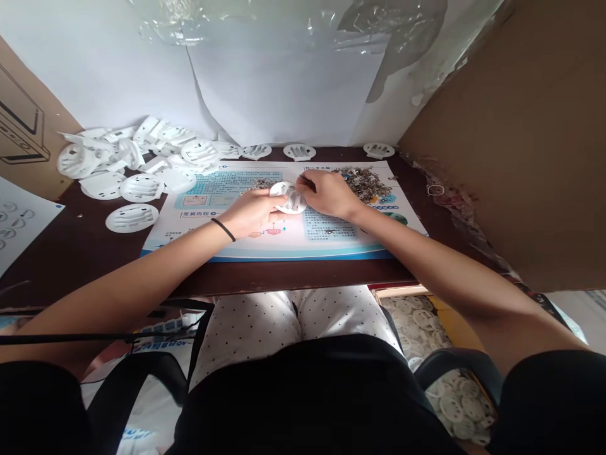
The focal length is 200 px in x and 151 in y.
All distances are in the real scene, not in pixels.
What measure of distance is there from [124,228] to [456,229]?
0.514 metres

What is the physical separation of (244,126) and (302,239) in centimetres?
30.8

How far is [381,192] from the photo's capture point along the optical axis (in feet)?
1.271

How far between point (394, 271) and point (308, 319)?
0.840ft

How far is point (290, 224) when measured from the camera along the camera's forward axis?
1.049 feet

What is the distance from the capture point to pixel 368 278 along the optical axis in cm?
28.4

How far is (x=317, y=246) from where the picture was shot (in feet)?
0.954

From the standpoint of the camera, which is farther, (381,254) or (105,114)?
(105,114)

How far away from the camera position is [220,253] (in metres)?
0.265

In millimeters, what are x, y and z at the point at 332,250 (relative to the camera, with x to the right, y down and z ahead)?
(40, 44, 286)

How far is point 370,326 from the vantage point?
0.395 metres

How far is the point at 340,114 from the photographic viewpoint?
0.401 meters

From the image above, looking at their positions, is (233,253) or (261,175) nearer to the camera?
(233,253)

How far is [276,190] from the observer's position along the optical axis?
0.305 m

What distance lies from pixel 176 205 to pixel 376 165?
39.7 centimetres

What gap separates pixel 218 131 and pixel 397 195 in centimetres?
38.7

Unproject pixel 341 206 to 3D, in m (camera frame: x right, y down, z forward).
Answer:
(0.051, -0.037, 0.272)

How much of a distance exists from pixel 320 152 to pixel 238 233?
33.2 centimetres

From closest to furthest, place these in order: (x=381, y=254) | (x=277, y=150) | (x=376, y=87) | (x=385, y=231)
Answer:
(x=385, y=231)
(x=381, y=254)
(x=376, y=87)
(x=277, y=150)

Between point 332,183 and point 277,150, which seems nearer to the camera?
point 332,183

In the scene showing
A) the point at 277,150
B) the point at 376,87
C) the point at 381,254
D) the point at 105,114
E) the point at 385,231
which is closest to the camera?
the point at 385,231

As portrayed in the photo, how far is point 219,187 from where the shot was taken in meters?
0.356

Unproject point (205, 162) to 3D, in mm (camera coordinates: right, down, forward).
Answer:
(-178, -159, 360)
